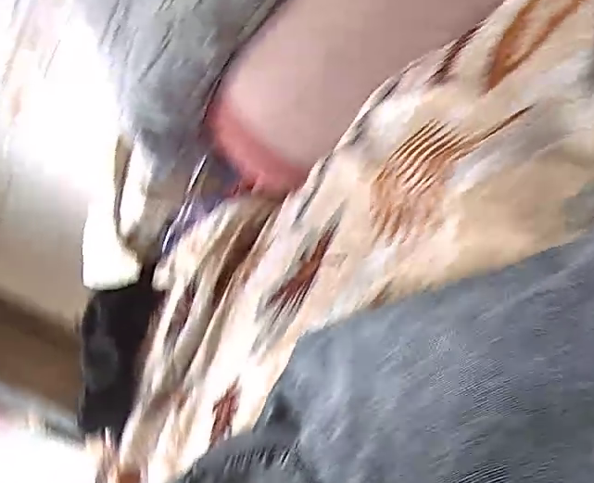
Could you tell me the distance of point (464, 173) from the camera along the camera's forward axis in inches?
13.10

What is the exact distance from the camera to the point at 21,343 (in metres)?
1.373

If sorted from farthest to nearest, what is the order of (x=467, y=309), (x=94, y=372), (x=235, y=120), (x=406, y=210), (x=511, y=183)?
(x=94, y=372), (x=235, y=120), (x=406, y=210), (x=511, y=183), (x=467, y=309)

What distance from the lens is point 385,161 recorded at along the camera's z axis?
502mm

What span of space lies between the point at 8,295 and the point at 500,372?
1489 millimetres

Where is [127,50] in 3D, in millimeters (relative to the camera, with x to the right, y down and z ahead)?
(-253, -286, 774)

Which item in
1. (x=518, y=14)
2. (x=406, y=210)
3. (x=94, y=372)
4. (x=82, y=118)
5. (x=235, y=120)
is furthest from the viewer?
(x=82, y=118)

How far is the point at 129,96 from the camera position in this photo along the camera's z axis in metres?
0.789

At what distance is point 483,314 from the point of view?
242mm

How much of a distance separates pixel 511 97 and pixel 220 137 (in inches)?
20.35

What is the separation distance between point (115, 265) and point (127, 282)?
4.2 centimetres

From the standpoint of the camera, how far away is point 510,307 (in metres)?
0.229

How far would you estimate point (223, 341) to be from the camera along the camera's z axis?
0.647 meters

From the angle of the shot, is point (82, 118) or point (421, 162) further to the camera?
point (82, 118)

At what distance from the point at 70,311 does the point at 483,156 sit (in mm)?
1418

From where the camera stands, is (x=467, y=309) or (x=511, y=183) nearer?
(x=467, y=309)

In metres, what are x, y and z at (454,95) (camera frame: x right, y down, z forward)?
(0.126, -0.130, 0.468)

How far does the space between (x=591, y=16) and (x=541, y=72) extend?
0.062 m

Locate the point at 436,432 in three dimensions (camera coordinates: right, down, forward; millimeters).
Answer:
(64, 87, 245)

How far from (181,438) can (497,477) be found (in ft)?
1.471

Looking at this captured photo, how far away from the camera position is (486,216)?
0.305 m

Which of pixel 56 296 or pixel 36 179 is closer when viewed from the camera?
pixel 36 179

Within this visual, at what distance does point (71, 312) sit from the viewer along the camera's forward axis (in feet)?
4.980
